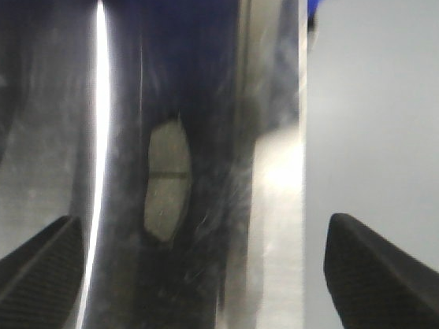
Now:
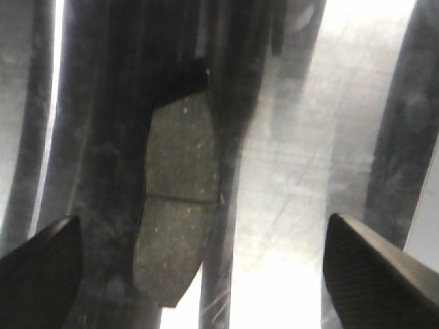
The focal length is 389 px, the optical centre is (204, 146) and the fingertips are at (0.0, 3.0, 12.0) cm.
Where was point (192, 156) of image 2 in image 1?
[173, 151]
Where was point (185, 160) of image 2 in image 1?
[169, 154]
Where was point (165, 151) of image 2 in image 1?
[158, 151]
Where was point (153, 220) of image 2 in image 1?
[153, 189]
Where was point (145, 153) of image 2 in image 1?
[148, 154]
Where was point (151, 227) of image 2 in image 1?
[152, 193]
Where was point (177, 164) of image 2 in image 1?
[165, 157]
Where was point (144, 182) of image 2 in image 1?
[148, 169]
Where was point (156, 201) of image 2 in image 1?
[154, 179]
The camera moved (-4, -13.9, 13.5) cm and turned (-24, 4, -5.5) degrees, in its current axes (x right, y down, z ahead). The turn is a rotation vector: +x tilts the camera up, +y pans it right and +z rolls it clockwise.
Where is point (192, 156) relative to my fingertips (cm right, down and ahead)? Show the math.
Match in image 1: (173, 151)
Lens distortion: small
With the camera's turn undone = (173, 151) rotated by (24, -4, 5.5) degrees = (149, -27)
Disparity in y = -27 - 156 = -183 px
Pixels from centre = -27 - 146 = -173 px
Depth = (focal length * move down - pixels from centre * move ahead) / disparity = (389 * (-13.9) - (-173) * 13.5) / (-183) = (-5407.1 - (-2335.5)) / (-183) = -3071.6 / (-183) = 16.8 cm
Right of the camera = (x - centre x) * depth / focal length = (192 - 204) * 16.8 / 389 = -0.5 cm
Down from the camera = (y - centre y) * depth / focal length = (156 - 146) * 16.8 / 389 = 0.4 cm
Offset = (right, down, depth) - fingertips = (-0.5, 0.4, 16.8) - (0.0, 3.0, 12.0) = (-0.5, -2.6, 4.8) cm
Is that point where the fingertips would close? no
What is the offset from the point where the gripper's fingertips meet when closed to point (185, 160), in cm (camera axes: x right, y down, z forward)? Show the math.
Match in image 1: (169, 154)
Lens distortion: small
With the camera's turn undone = (169, 154) rotated by (24, -4, 5.5) degrees = (145, -24)
Disparity in y = -24 - 160 = -184 px
Pixels from centre = -24 - 146 = -170 px
Depth = (focal length * move down - pixels from centre * move ahead) / disparity = (389 * (-13.9) - (-170) * 13.5) / (-184) = (-5407.1 - (-2295)) / (-184) = -3112.1 / (-184) = 16.9 cm
Right of the camera = (x - centre x) * depth / focal length = (185 - 204) * 16.9 / 389 = -0.8 cm
Down from the camera = (y - centre y) * depth / focal length = (160 - 146) * 16.9 / 389 = 0.6 cm
Offset = (right, down, depth) - fingertips = (-0.8, 0.6, 16.9) - (0.0, 3.0, 12.0) = (-0.8, -2.4, 4.9) cm
Is that point where the fingertips would close? no
